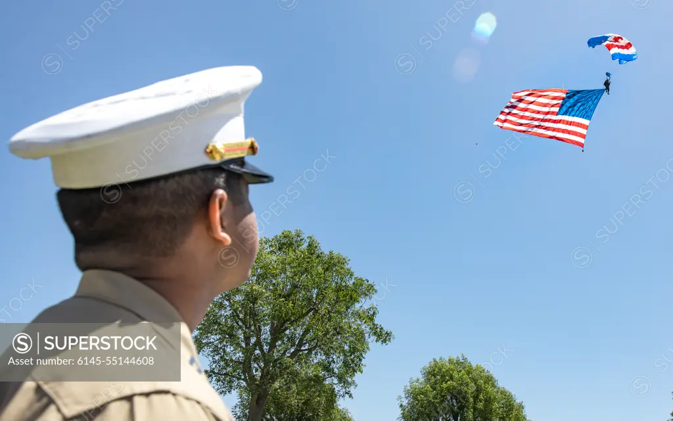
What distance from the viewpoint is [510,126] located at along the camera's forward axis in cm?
1445

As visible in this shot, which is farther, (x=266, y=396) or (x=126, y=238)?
(x=266, y=396)

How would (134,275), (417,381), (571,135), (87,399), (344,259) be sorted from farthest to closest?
1. (417,381)
2. (344,259)
3. (571,135)
4. (134,275)
5. (87,399)

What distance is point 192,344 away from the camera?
1.65 meters

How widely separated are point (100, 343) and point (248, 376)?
20.2 m

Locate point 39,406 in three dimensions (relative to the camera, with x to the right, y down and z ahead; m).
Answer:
(-0.84, 0.56, 1.33)

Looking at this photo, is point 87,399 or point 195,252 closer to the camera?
point 87,399

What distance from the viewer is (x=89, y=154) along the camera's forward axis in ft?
6.15

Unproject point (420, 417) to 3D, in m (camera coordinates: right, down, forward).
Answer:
(7.81, 19.27, 43.75)

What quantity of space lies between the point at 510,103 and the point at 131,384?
15.5 meters

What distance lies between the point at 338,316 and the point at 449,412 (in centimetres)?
2743

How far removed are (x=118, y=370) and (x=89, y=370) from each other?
0.08m

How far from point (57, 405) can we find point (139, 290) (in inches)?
17.9

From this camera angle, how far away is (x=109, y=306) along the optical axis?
1.60 metres

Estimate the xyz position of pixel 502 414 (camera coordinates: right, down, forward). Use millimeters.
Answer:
(15594, 19176, 44094)

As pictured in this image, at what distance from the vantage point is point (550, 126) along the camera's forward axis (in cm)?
1459

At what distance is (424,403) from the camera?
43.5m

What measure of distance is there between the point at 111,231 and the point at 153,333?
0.42 metres

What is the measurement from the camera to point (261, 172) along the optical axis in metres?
2.11

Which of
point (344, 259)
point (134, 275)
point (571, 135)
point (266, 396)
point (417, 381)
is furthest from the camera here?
point (417, 381)

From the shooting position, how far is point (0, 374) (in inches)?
60.1

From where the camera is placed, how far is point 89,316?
154 cm
